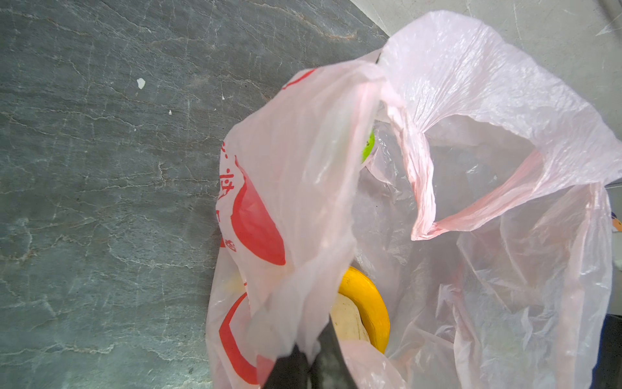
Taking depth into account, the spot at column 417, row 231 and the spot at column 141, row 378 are 9 in apart.
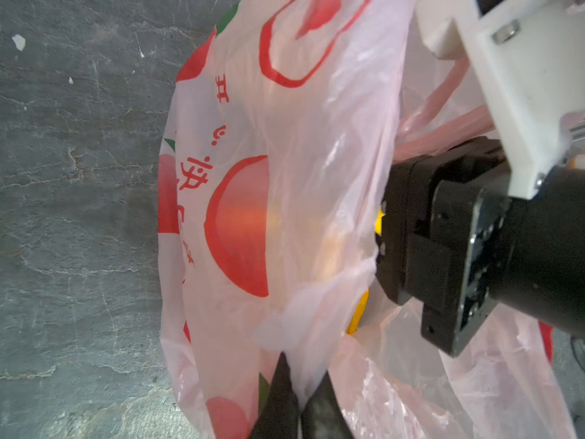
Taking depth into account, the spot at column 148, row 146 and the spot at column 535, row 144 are 9 in apart.
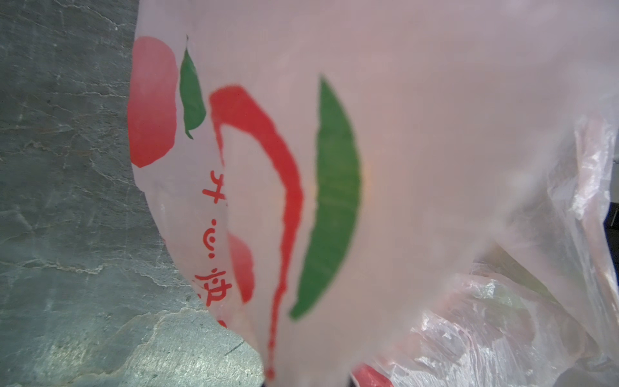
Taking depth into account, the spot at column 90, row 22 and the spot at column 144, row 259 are 6 in apart.
